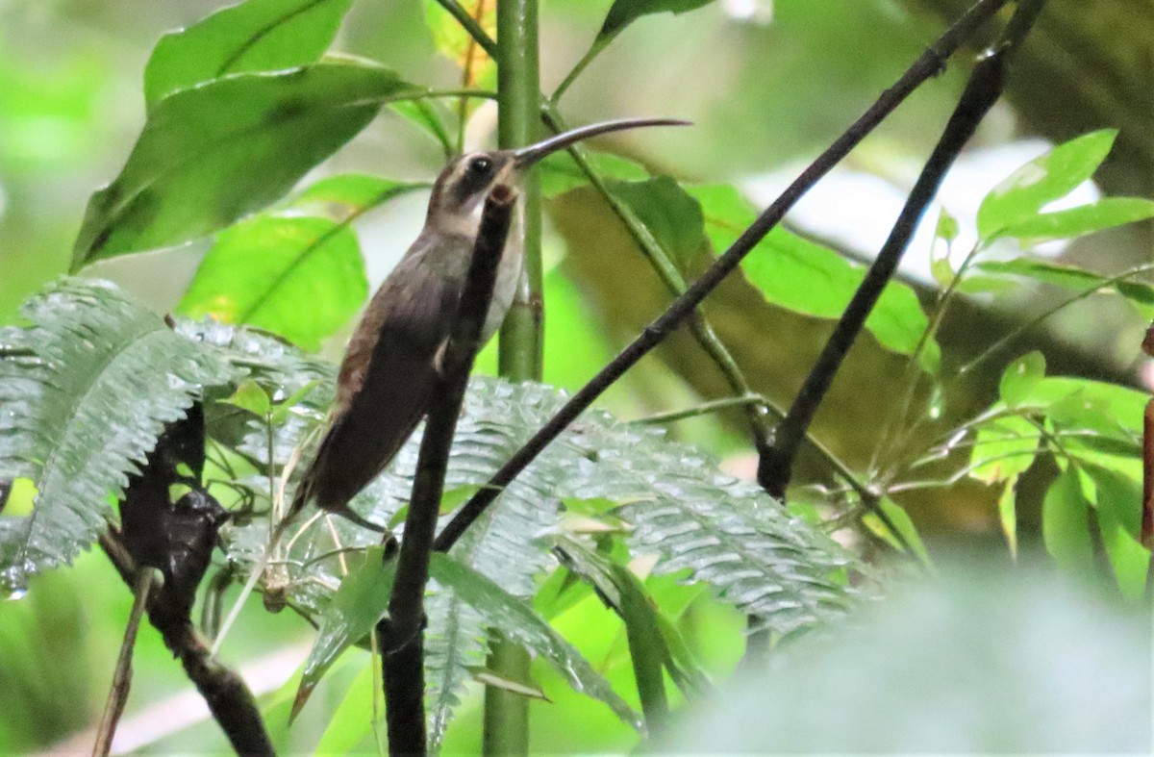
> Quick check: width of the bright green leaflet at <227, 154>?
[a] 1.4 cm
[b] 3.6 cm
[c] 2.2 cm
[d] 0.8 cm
b
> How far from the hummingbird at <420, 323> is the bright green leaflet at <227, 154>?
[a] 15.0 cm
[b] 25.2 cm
a
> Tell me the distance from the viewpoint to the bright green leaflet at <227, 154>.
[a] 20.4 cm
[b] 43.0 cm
b
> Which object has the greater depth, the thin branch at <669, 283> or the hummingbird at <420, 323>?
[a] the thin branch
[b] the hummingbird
a
